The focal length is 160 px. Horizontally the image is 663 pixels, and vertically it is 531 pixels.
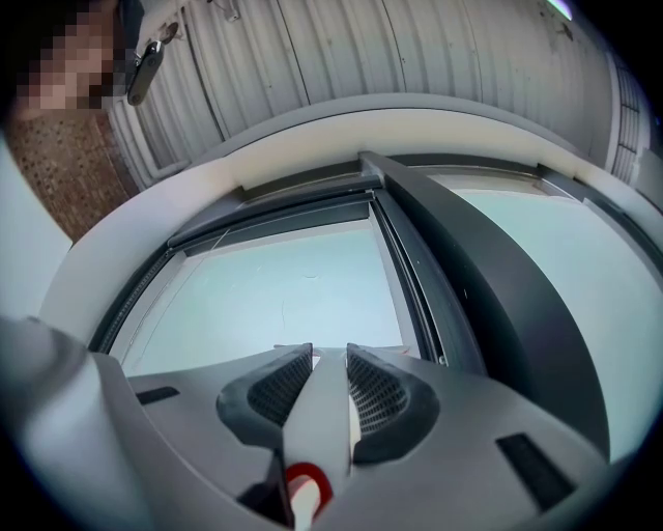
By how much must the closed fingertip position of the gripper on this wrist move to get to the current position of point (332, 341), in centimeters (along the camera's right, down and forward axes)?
(0.8, 4.9, 9.9)

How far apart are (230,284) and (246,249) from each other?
151 millimetres

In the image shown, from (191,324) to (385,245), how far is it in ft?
1.460

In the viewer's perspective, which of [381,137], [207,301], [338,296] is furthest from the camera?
[381,137]

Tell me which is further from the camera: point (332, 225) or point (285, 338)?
point (332, 225)

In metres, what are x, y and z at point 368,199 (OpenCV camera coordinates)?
(0.084, -0.155, 0.333)

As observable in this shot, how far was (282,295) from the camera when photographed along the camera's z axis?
28.7 centimetres

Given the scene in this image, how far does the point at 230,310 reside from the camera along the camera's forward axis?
28.6 cm

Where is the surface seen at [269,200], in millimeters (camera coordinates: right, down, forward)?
(-165, -181, 387)

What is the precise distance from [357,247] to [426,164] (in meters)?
0.985

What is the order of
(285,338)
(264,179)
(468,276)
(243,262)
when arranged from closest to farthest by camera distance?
(468,276), (285,338), (243,262), (264,179)

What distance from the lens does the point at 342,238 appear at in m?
0.383

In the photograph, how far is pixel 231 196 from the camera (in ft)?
3.082

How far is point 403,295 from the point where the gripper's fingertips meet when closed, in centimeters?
11.2

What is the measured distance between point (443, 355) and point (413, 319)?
0.172ft

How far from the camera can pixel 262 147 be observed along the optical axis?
2.826 feet

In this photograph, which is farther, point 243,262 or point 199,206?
point 199,206

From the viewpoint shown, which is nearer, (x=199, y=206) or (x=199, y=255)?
(x=199, y=255)

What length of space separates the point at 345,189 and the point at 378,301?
26.4 centimetres

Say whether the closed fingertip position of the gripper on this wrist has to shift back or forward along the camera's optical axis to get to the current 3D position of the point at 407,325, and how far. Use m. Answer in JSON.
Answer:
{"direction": "forward", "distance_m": 0.053}

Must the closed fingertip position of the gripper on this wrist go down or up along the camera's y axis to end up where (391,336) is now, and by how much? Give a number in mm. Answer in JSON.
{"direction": "down", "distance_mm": 38}

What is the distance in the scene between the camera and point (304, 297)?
274 mm

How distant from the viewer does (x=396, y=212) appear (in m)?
0.246

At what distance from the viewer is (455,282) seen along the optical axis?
0.125 meters

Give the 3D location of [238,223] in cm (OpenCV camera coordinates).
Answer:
(-26.4, -12.7, 40.0)

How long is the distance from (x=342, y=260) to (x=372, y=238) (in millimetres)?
99

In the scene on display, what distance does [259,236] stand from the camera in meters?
0.475
